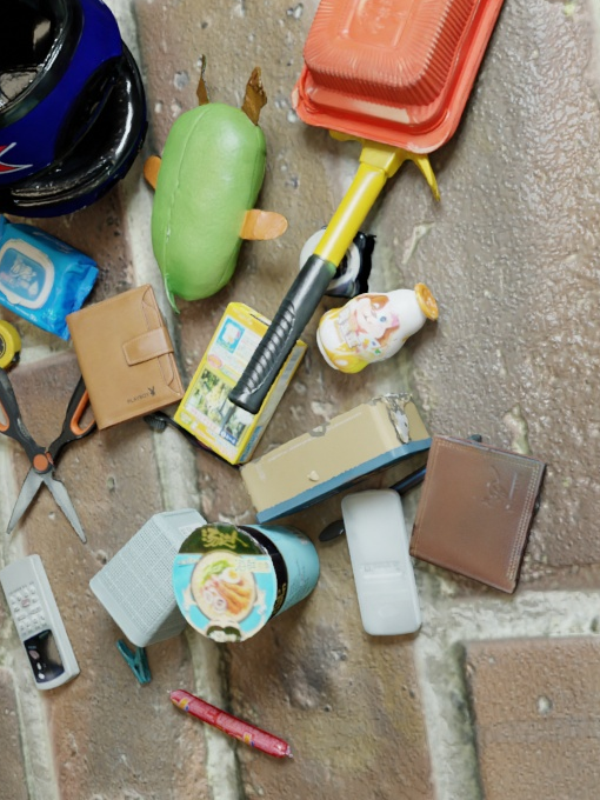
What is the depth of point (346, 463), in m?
0.97
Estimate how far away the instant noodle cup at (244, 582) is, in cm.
102.3
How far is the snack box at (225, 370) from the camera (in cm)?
108.0
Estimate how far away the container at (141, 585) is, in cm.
109.6
